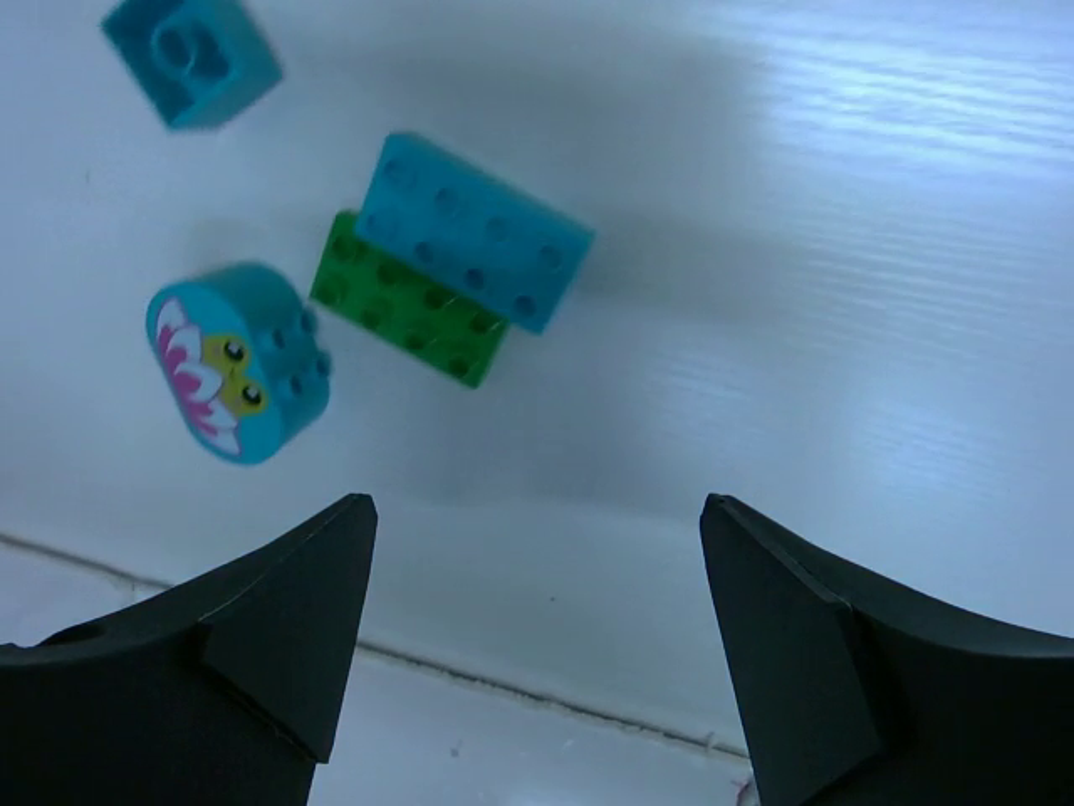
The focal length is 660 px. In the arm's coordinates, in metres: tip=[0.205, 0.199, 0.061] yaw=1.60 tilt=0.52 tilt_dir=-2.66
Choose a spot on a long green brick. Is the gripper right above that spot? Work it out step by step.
Long green brick: pixel (359, 284)
Spot straight below the gripper: (595, 391)
Gap right in the image: about -0.074 m
Gap up in the image: about 0.035 m
Image right, in the arm's axes = (cos(yaw), sin(yaw)) = (cos(1.60), sin(1.60)) = (-0.029, 1.000)
Image up, in the arm's axes = (-sin(yaw), cos(yaw)) = (-1.000, -0.029)
Move = gap right * image right + gap up * image up = -0.074 * (-0.029, 1.000) + 0.035 * (-1.000, -0.029) = (-0.033, -0.075) m
New position = tip + move = (0.205, 0.199) + (-0.033, -0.075) = (0.172, 0.124) m
Length of the move = sqrt((-0.033)^2 + (-0.075)^2) = 0.082 m
Lined up (within 0.02 m)? 0.082 >= 0.02, so no
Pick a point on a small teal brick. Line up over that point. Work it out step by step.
Small teal brick: pixel (494, 244)
Spot straight below the gripper: (595, 391)
Gap right in the image: about -0.026 m
Gap up in the image: about 0.050 m
Image right, in the arm's axes = (cos(yaw), sin(yaw)) = (cos(1.60), sin(1.60)) = (-0.029, 1.000)
Image up, in the arm's axes = (-sin(yaw), cos(yaw)) = (-1.000, -0.029)
Move = gap right * image right + gap up * image up = -0.026 * (-0.029, 1.000) + 0.050 * (-1.000, -0.029) = (-0.049, -0.027) m
New position = tip + move = (0.205, 0.199) + (-0.049, -0.027) = (0.156, 0.172) m
Length of the move = sqrt((-0.049)^2 + (-0.027)^2) = 0.056 m
Already lined up (within 0.02 m)? 0.056 >= 0.02, so no
